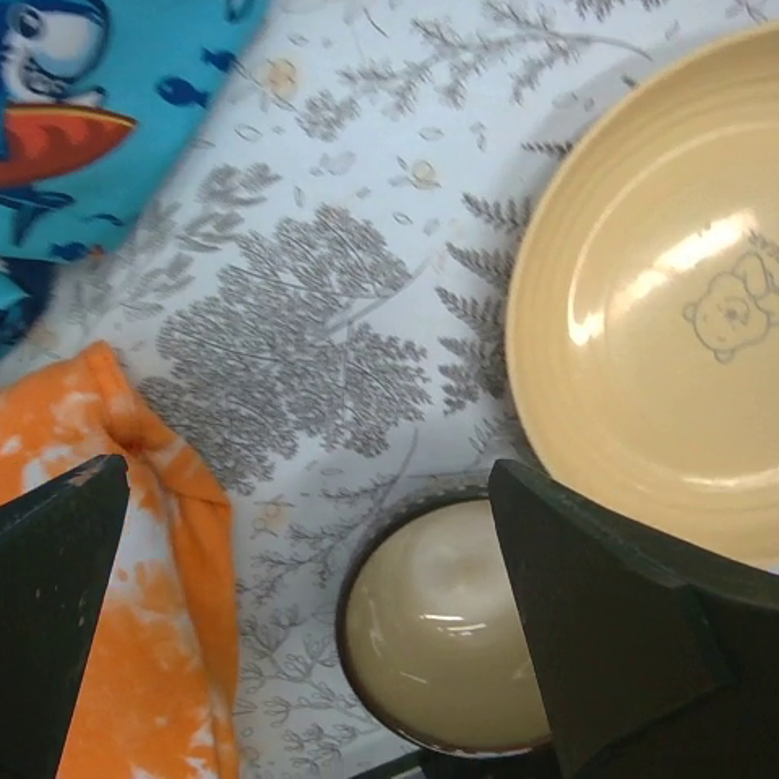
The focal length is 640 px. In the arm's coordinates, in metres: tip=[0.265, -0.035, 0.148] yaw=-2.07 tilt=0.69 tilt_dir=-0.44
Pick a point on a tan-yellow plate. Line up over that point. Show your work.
Tan-yellow plate: pixel (684, 292)
Where the gripper would land: (327, 382)
Gap right in the picture ≈ 0.140 m
Gap up in the picture ≈ 0.039 m
Picture right, in the arm's axes = (cos(yaw), sin(yaw)) = (cos(-2.07), sin(-2.07)) = (-0.479, -0.878)
Picture up, in the arm's axes = (-sin(yaw), cos(yaw)) = (0.878, -0.479)
Move = gap right × picture right + gap up × picture up = 0.140 × (-0.479, -0.878) + 0.039 × (0.878, -0.479) = (-0.033, -0.142) m
Goal = tip + move = (0.265, -0.035) + (-0.033, -0.142) = (0.232, -0.177) m
Length of the move = √((-0.033)² + (-0.142)²) = 0.146 m
Lined up already (within 0.02 m)? 0.146 ≥ 0.02, so no
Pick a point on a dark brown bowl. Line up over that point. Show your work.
Dark brown bowl: pixel (438, 649)
Where the gripper would land: (327, 382)
Gap right in the picture ≈ 0.050 m
Gap up in the picture ≈ -0.114 m
Picture right, in the arm's axes = (cos(yaw), sin(yaw)) = (cos(-2.07), sin(-2.07)) = (-0.479, -0.878)
Picture up, in the arm's axes = (-sin(yaw), cos(yaw)) = (0.878, -0.479)
Move = gap right × picture right + gap up × picture up = 0.050 × (-0.479, -0.878) + (-0.114) × (0.878, -0.479) = (-0.124, 0.011) m
Goal = tip + move = (0.265, -0.035) + (-0.124, 0.011) = (0.141, -0.024) m
Length of the move = √((-0.124)² + 0.011²) = 0.124 m
Lined up already (within 0.02 m)? 0.124 ≥ 0.02, so no
